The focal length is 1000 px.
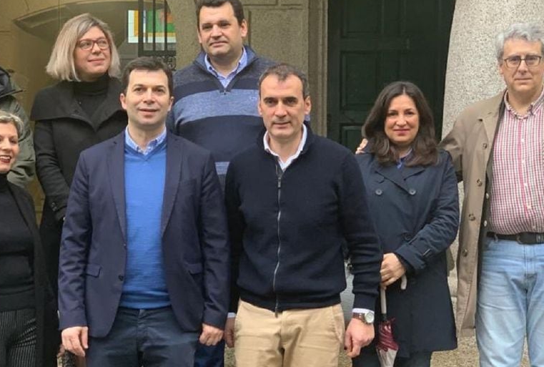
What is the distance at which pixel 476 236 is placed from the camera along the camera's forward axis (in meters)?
4.40

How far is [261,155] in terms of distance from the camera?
13.4ft

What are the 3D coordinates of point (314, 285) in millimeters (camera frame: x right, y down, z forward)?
(168, 404, 3973)

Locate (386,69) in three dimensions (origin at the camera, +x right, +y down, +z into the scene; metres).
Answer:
(0.99, -0.98, 8.70)

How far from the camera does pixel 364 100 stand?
8.72 meters

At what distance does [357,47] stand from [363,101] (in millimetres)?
465

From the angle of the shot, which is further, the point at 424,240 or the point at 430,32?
the point at 430,32

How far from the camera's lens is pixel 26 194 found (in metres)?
4.33

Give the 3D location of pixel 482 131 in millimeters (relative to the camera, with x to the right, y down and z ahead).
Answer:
(936, -231, 4486)

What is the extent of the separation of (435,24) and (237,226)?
5017 mm

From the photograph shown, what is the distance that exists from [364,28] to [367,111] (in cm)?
73

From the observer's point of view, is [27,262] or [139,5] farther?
[139,5]

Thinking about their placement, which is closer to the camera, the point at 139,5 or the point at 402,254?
the point at 402,254

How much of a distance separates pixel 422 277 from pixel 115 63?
1777mm

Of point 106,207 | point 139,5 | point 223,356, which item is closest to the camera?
point 106,207

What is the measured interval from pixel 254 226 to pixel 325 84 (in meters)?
4.66

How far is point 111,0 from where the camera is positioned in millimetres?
9042

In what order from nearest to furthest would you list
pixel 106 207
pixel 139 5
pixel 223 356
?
1. pixel 106 207
2. pixel 223 356
3. pixel 139 5

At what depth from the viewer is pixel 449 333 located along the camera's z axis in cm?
436

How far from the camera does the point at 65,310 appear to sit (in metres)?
3.88

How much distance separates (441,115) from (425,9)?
92 centimetres

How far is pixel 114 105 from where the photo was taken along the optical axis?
4679mm

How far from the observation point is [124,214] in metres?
3.90
